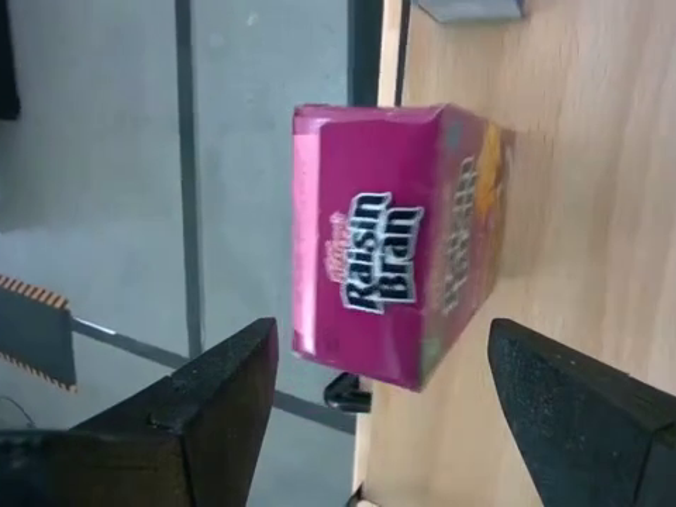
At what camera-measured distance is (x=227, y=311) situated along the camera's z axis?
5.487 feet

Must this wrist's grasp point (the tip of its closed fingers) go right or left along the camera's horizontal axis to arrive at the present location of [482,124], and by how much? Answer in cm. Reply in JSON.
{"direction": "right", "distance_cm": 3.5}

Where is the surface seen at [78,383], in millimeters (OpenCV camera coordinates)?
(-1291, 648, 2259)

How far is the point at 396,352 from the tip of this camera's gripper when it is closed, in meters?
0.010

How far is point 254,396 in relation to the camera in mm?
86

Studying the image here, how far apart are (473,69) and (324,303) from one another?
0.492ft

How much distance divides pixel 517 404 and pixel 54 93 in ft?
7.633

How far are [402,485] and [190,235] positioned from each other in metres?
1.551

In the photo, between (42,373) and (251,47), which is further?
(42,373)

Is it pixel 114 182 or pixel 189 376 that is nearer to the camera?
pixel 189 376

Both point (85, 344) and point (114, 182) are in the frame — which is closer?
point (114, 182)

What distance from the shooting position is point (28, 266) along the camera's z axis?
227.9 cm

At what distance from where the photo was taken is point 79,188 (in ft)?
6.443

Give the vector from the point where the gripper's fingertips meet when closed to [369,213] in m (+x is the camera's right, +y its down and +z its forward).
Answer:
(-0.004, -0.030, 0.002)

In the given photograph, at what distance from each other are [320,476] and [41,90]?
1.960 metres

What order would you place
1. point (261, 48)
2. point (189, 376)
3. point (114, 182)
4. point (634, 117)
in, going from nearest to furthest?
point (189, 376) → point (634, 117) → point (261, 48) → point (114, 182)

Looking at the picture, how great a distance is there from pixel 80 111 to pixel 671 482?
2203 mm

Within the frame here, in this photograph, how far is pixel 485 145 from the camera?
155 millimetres

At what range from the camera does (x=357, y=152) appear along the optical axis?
0.366 feet

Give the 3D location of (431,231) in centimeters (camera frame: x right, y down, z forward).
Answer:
(2.3, -0.5, 11.3)

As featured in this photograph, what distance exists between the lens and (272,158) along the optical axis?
146.0 centimetres

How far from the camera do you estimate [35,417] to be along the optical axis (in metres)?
2.534

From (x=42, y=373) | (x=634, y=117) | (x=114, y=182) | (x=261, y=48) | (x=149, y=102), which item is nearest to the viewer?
(x=634, y=117)

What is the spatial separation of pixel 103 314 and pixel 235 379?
224.0cm

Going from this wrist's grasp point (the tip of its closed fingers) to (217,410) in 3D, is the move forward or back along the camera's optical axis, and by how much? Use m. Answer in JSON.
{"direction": "back", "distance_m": 0.041}

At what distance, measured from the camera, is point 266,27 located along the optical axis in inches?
54.68

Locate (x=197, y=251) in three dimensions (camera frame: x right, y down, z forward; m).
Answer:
(-0.517, -0.007, 1.692)
